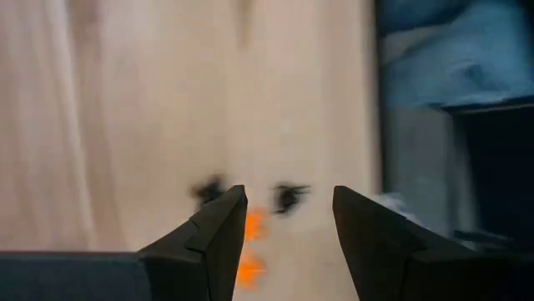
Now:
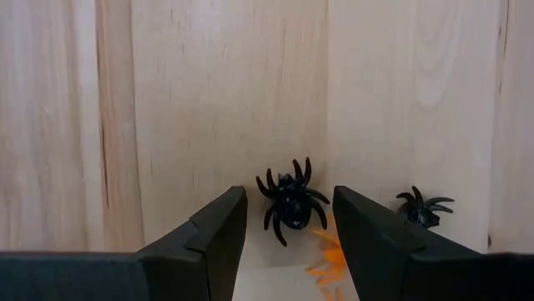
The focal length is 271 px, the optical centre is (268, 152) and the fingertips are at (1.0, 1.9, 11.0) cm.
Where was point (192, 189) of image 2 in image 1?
[151, 192]
